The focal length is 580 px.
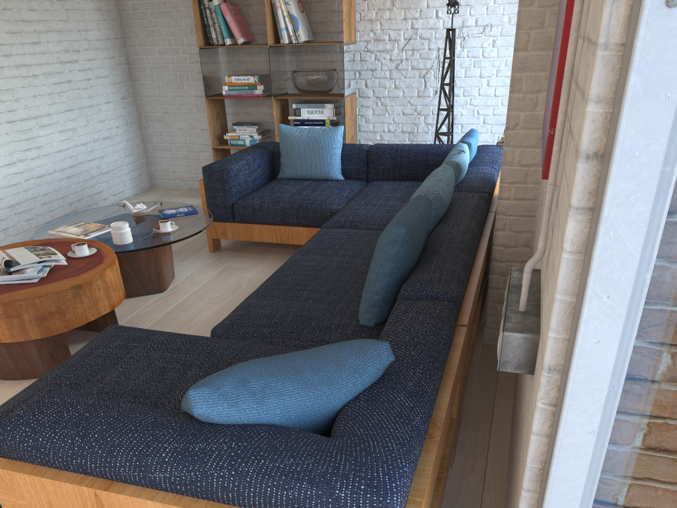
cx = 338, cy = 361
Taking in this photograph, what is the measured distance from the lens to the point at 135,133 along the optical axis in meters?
5.87

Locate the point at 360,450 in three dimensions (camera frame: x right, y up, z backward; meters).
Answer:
(0.05, -0.19, -1.26)

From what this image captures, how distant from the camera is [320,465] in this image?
1.22 metres

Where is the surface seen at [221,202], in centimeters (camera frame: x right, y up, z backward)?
(-83, 113, -410)

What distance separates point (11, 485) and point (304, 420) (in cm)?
74

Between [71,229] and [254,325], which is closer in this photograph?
[254,325]

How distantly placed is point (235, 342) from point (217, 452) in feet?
3.23

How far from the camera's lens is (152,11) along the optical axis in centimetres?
537

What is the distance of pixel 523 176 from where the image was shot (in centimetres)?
255

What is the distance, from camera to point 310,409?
4.66ft

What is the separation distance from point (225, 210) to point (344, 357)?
2966 mm

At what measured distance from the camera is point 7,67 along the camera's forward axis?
14.3 feet

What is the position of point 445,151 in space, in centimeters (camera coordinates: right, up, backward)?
(80, 156, -427)

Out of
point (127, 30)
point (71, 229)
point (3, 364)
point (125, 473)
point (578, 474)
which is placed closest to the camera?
point (578, 474)

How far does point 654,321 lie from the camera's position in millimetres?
701

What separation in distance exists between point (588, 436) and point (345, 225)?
2722 mm

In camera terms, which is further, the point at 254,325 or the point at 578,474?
the point at 254,325

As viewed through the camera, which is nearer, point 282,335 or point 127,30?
point 282,335

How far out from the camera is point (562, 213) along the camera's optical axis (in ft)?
3.43

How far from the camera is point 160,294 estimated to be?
3.68 metres

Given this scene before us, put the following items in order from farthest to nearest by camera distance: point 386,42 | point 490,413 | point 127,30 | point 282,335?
1. point 127,30
2. point 386,42
3. point 490,413
4. point 282,335

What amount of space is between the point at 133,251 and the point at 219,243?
1274 millimetres

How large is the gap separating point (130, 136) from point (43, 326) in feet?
12.8
